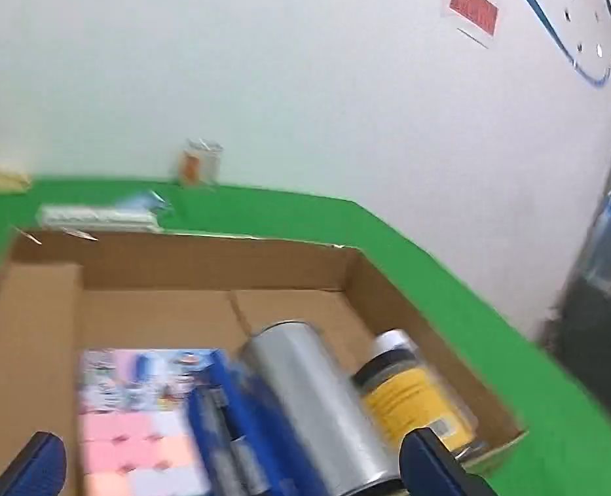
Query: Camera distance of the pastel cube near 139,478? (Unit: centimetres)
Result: Somewhere near 15.6 centimetres.
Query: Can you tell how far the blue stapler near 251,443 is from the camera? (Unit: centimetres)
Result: Depth: 23.3 centimetres.
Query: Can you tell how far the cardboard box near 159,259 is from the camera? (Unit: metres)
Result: Somewhere near 0.453 metres.
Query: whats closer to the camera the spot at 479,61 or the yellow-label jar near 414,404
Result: The yellow-label jar near 414,404, I think.
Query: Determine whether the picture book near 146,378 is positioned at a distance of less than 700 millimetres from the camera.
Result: yes
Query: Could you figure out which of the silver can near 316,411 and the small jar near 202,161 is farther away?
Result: That's the small jar.
